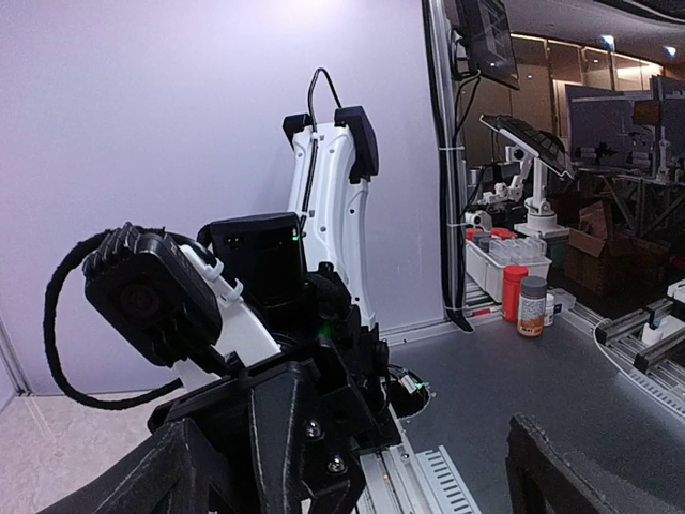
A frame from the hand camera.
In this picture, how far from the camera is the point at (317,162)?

0.368 m.

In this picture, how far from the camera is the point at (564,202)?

3.301 m.

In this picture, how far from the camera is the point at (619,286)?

2.348 m.

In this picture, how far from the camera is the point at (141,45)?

0.528 m.

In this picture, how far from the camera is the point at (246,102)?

0.594 m.

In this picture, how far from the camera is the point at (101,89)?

0.534 m.

